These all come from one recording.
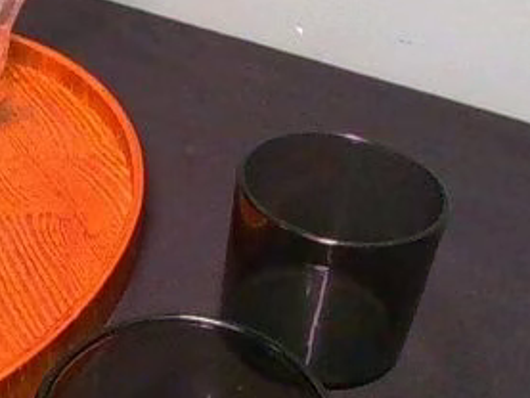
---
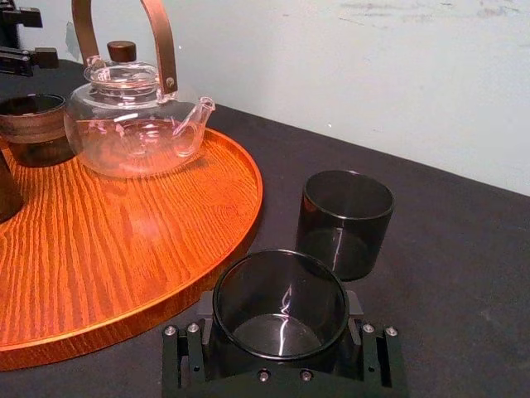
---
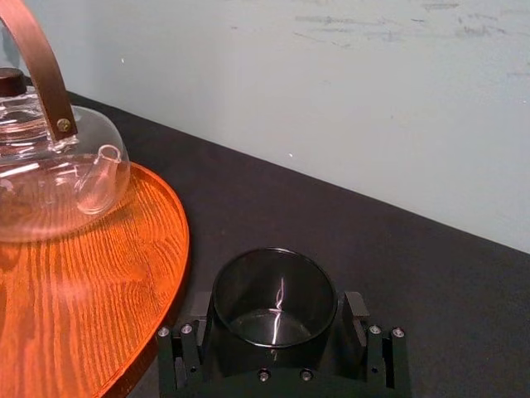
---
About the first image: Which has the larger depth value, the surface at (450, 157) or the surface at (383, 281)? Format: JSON {"answer": "surface at (450, 157)"}
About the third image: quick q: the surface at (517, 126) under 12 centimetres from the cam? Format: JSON {"answer": false}
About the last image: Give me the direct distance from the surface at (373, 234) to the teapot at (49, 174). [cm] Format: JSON {"answer_cm": 27.8}
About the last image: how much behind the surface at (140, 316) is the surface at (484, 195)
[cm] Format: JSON {"answer_cm": 8.3}
